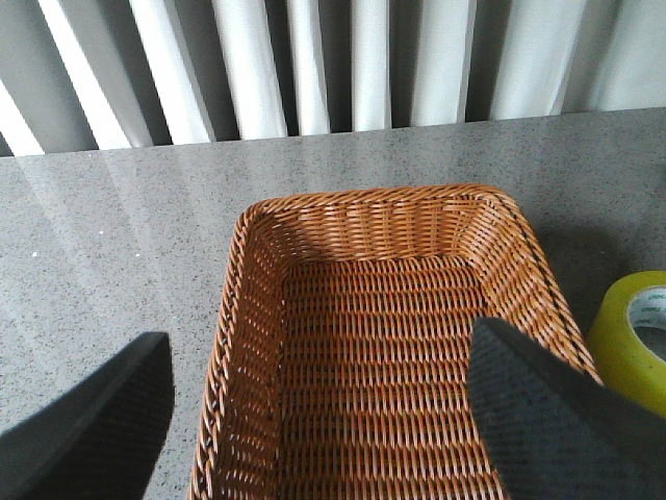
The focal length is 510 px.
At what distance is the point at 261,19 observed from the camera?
569 millimetres

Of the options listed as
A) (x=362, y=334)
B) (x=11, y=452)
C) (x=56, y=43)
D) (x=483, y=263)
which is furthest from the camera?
(x=56, y=43)

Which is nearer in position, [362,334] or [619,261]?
[362,334]

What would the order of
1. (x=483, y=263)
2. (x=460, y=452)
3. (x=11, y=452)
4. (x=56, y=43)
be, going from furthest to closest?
(x=56, y=43), (x=483, y=263), (x=460, y=452), (x=11, y=452)

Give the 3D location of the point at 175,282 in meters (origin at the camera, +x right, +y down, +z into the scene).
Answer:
(-0.150, 0.053, 0.486)

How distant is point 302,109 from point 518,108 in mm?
279

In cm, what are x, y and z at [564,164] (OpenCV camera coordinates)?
(26.4, -7.2, 58.8)

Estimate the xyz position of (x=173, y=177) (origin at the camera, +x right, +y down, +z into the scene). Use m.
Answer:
(-0.192, -0.059, 0.613)

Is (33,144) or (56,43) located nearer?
(56,43)

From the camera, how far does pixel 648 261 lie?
470mm

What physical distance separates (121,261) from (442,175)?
359 mm

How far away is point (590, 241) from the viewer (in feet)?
1.623

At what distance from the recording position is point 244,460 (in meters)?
0.317

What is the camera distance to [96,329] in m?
0.451

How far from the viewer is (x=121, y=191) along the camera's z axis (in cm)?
60.0

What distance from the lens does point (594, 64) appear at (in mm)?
649

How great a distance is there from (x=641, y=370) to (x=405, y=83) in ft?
1.415

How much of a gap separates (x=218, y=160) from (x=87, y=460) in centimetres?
58.4

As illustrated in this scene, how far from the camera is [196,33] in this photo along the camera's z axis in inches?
23.32

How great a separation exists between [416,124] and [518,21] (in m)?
0.168

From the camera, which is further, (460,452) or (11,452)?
(460,452)

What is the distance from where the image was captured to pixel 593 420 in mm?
71

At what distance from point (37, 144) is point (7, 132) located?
0.040 m
